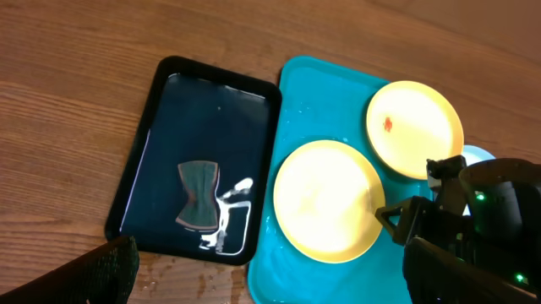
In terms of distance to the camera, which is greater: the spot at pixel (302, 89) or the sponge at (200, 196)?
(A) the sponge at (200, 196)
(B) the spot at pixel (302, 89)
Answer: B
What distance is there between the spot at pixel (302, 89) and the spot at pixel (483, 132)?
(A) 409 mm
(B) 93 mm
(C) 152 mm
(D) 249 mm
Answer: A
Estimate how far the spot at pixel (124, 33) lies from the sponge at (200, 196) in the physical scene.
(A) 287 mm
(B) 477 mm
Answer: A
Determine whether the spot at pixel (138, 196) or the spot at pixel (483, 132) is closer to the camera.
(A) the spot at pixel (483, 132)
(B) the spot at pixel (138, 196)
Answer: B
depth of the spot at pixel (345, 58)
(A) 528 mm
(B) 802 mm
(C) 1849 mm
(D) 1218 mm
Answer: A
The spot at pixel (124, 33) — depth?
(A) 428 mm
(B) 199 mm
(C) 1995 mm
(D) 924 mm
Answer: A
